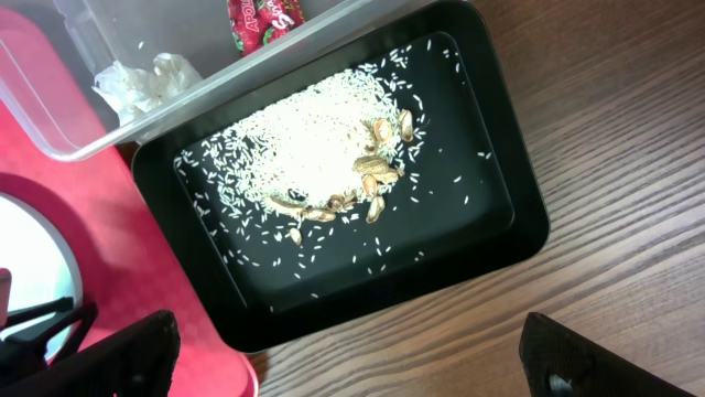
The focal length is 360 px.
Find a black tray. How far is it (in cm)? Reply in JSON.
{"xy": [474, 237], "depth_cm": 29.5}
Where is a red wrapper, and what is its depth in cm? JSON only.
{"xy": [262, 18], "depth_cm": 25.8}
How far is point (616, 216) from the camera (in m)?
0.283
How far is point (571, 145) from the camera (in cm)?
27.3
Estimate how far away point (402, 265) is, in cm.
30.5
